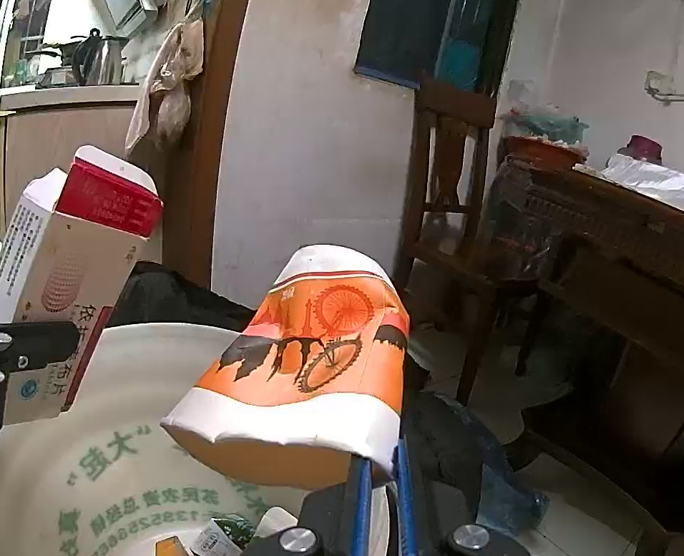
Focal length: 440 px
What's the distance from my viewpoint to the carton seen at [60, 277]?

about 5.8 in

What distance separates the point at [182, 137] from the camera?

about 41.1 in

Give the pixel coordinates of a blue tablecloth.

I don't see any blue tablecloth in this image.

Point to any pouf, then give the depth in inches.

The camera can't see the pouf from here.

Estimate the true distance between the point at [390, 22] and the bucket seen at [24, 470].

about 53.7 in

Find a paper cup. Give the pixel, then the depth in inches.

[310, 370], 5.4 in

